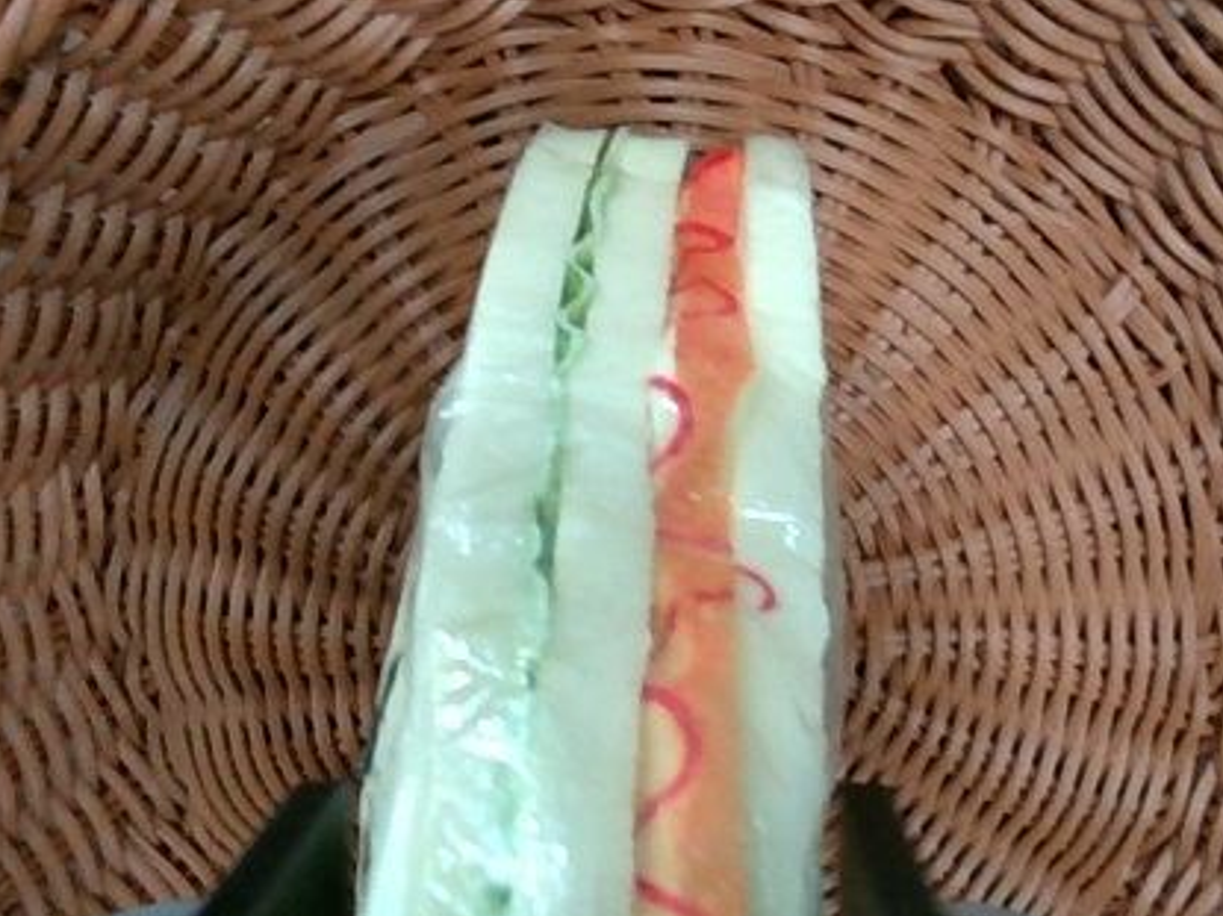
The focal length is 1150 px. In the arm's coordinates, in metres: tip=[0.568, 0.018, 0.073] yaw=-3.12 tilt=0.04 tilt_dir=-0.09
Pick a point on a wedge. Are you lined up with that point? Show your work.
Wedge: at (620, 681)
Where the gripper would land: (601, 825)
Offset right in the picture ≈ 0.006 m
Offset up in the picture ≈ 0.032 m
Picture right, in the arm's axes = (cos(yaw), sin(yaw)) = (cos(-3.12), sin(-3.12)) = (-1.000, -0.022)
Picture up, in the arm's axes = (-sin(yaw), cos(yaw)) = (0.022, -1.000)
Move = offset right × picture right + offset up × picture up = 0.006 × (-1.000, -0.022) + 0.032 × (0.022, -1.000) = (-0.005, -0.032) m
Target = tip + move = (0.568, 0.018) + (-0.005, -0.032) = (0.563, -0.014) m
Distance to move = √((-0.005)² + (-0.032)²) = 0.032 m
Lined up (within 0.02 m)? 0.032 ≥ 0.02, so no
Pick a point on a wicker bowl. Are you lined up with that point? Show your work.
Wicker bowl: at (1209, 387)
Where the gripper would land: (601, 825)
Offset right in the picture ≈ 0.108 m
Offset up in the picture ≈ 0.056 m
Picture right, in the arm's axes = (cos(yaw), sin(yaw)) = (cos(-3.12), sin(-3.12)) = (-1.000, -0.022)
Picture up, in the arm's axes = (-sin(yaw), cos(yaw)) = (0.022, -1.000)
Move = offset right × picture right + offset up × picture up = 0.108 × (-1.000, -0.022) + 0.056 × (0.022, -1.000) = (-0.107, -0.058) m
Target = tip + move = (0.568, 0.018) + (-0.107, -0.058) = (0.461, -0.040) m
Distance to move = √((-0.107)² + (-0.058)²) = 0.122 m
Lined up (within 0.02 m)? 0.122 ≥ 0.02, so no
